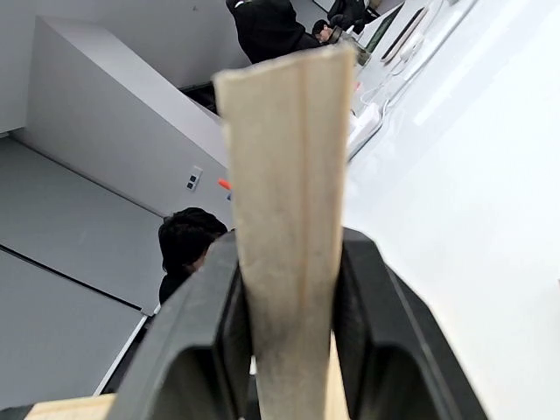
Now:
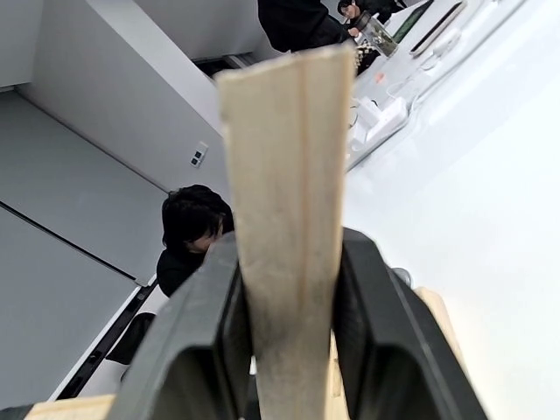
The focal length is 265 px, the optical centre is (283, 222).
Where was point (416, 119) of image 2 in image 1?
[389, 122]
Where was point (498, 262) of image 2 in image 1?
[465, 246]
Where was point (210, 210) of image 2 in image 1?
[205, 231]
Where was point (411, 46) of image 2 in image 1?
[382, 54]
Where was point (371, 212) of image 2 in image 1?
[355, 214]
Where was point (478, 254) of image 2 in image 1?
[447, 241]
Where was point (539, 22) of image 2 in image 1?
[491, 17]
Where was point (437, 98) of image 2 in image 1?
[407, 100]
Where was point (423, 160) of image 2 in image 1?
[397, 160]
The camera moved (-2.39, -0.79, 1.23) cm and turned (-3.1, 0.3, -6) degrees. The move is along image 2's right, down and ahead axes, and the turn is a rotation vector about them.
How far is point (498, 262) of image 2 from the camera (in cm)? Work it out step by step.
Match in image 1: (465, 246)
Lens distortion: small
Corrected for the turn = (465, 246) rotated by (3.1, -0.3, 6) degrees = (459, 250)
Disparity in x = 459 - 498 = -39 px
Pixels from centre = 459 - 283 = 176 px
Depth = (focal length · move right - pixels from centre · move ahead) / disparity = (265 · (-2.39) - 176 · 1.23) / (-39) = (-633.35 - 216.48) / (-39) = -849.83 / (-39) = 21.8 cm
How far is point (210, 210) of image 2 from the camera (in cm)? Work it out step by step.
Match in image 1: (205, 231)
Lens distortion: small
Corrected for the turn = (205, 231) rotated by (3.1, -0.3, 6) degrees = (204, 208)
Disparity in x = 204 - 210 = -6 px, too small to triangulate
Depth ≈ 100.2 cm
